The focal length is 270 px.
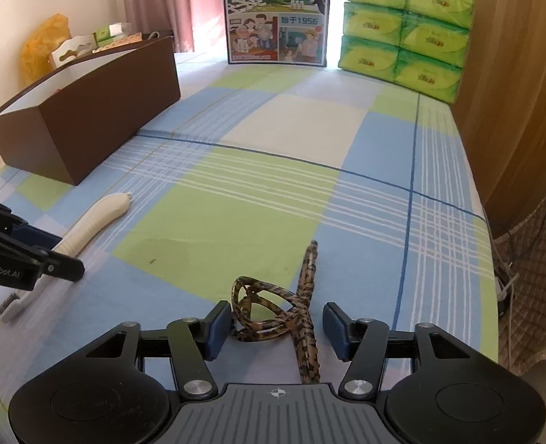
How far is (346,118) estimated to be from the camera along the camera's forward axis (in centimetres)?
35.5

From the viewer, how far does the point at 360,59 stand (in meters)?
0.487

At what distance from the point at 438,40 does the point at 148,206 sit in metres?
0.552

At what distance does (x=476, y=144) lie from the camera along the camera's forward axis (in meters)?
0.558

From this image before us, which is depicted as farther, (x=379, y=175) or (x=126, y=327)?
(x=379, y=175)

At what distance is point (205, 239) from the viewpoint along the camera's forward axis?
0.214 m

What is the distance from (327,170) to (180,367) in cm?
24.3

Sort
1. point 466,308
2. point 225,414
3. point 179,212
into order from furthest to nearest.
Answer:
point 179,212 → point 466,308 → point 225,414

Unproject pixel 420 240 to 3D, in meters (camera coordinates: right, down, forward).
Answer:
(0.125, 0.014, 0.209)

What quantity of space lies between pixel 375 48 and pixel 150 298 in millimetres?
577

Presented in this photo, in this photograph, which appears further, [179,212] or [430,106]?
[430,106]

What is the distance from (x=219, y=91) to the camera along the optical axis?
1.429ft

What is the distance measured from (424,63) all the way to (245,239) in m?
0.493

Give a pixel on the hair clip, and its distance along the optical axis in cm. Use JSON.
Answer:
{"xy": [275, 312], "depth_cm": 13.6}

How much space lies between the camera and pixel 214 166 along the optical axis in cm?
28.2

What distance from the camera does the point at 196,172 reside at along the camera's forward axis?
27.6 cm

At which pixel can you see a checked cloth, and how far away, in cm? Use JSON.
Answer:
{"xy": [220, 223], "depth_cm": 22.5}

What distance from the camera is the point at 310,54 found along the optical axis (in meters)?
0.521

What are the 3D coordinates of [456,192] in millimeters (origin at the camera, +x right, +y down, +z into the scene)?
(202, -36, 252)
